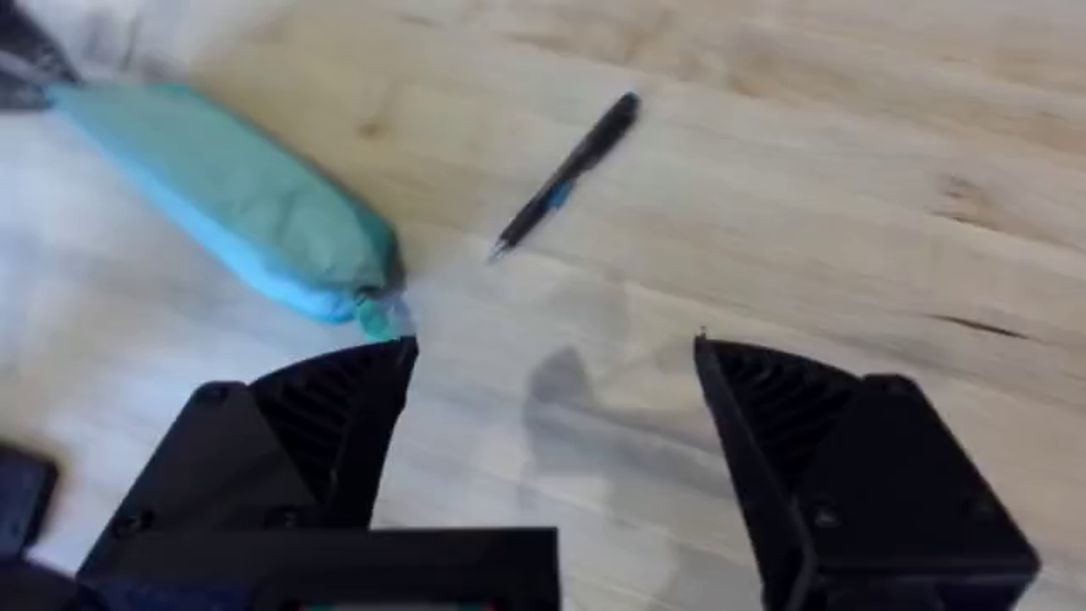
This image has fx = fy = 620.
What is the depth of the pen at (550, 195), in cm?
40.5
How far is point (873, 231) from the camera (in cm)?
38.3
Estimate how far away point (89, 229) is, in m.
0.458
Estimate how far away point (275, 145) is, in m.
0.406
